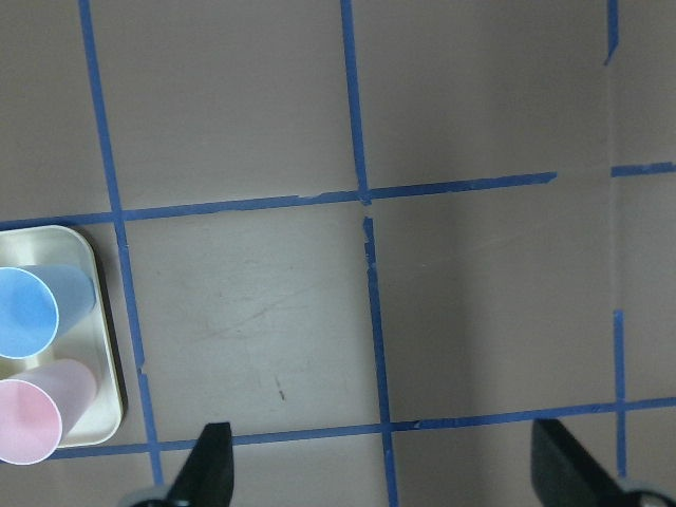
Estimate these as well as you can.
The IKEA cup at 55,287 lies ahead of the gripper tips, along the gripper axis, by 25.3 centimeters.
The fingertips would draw even with the pink cup at 45,398 after a forward move of 26.2 centimeters.
The alignment correction needed for the IKEA cup at 55,287 in the end effector's frame is 25.6 centimeters left and 0.1 centimeters up.
To bring the tool in line with the pink cup at 45,398, nudge it left.
